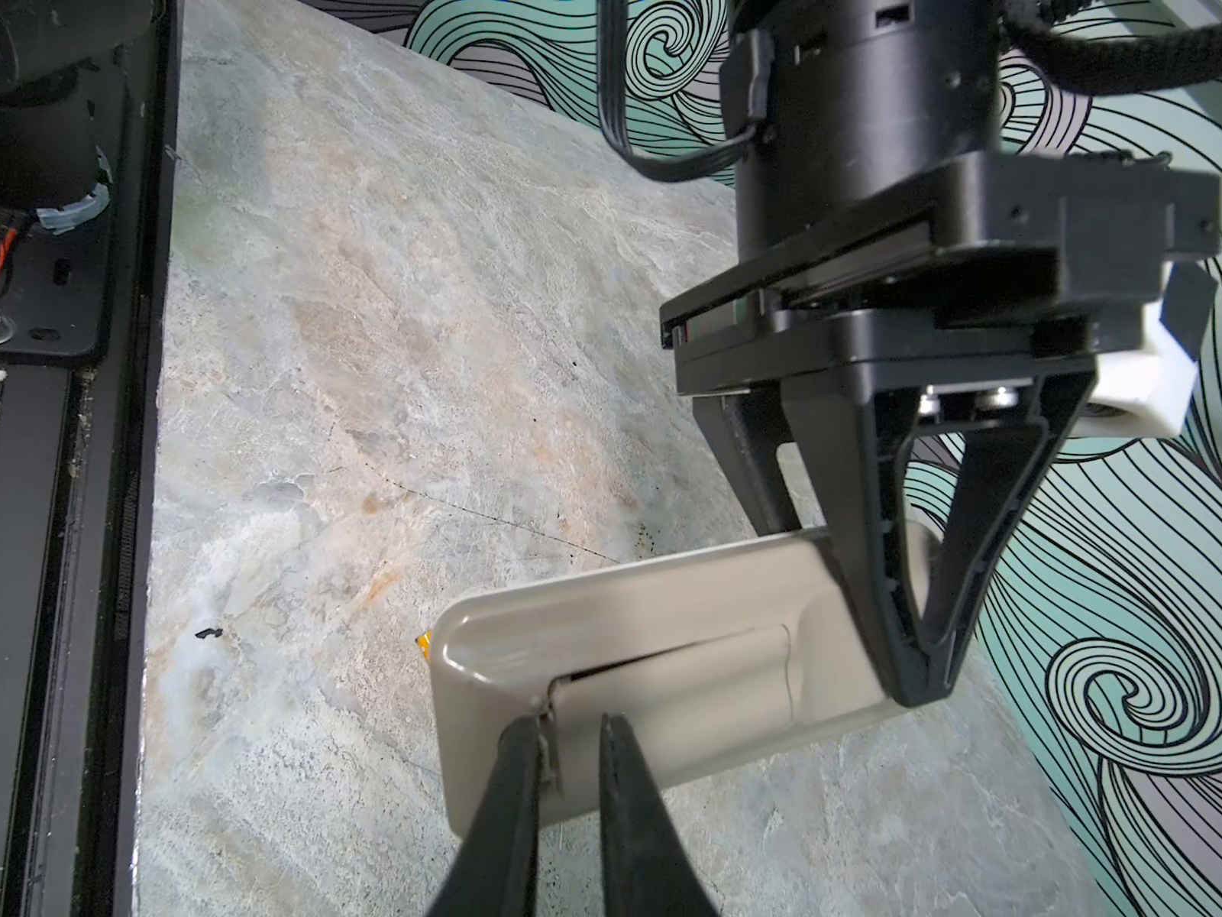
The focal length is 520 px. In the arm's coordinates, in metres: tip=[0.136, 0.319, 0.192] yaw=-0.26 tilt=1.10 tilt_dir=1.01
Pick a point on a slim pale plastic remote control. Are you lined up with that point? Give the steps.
Slim pale plastic remote control: at (647, 627)
Where the gripper would land if lowered vertically: (562, 745)
Offset right in the image ≈ 0.017 m
Offset up in the image ≈ 0.021 m
Image right, in the arm's axes = (cos(yaw), sin(yaw)) = (cos(-0.26), sin(-0.26)) = (0.966, -0.257)
Image up, in the arm's axes = (-sin(yaw), cos(yaw)) = (0.257, 0.966)
Move = offset right · image right + offset up · image up = 0.017 · (0.966, -0.257) + 0.021 · (0.257, 0.966) = (0.022, 0.016) m
Target = tip + move = (0.136, 0.319) + (0.022, 0.016) = (0.158, 0.335) m
Length of the move = √(0.022² + 0.016²) = 0.027 m
Lined up (within 0.02 m)? 0.027 ≥ 0.02, so no
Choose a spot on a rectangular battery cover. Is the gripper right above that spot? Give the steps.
Rectangular battery cover: at (686, 675)
Where the gripper would land if lowered vertically: (562, 745)
Offset right in the image ≈ 0.026 m
Offset up in the image ≈ 0.013 m
Image right, in the arm's axes = (cos(yaw), sin(yaw)) = (cos(-0.26), sin(-0.26)) = (0.966, -0.257)
Image up, in the arm's axes = (-sin(yaw), cos(yaw)) = (0.257, 0.966)
Move = offset right · image right + offset up · image up = 0.026 · (0.966, -0.257) + 0.013 · (0.257, 0.966) = (0.028, 0.006) m
Target = tip + move = (0.136, 0.319) + (0.028, 0.006) = (0.164, 0.325) m
Length of the move = √(0.028² + 0.006²) = 0.029 m
Lined up (within 0.02 m)? 0.029 ≥ 0.02, so no
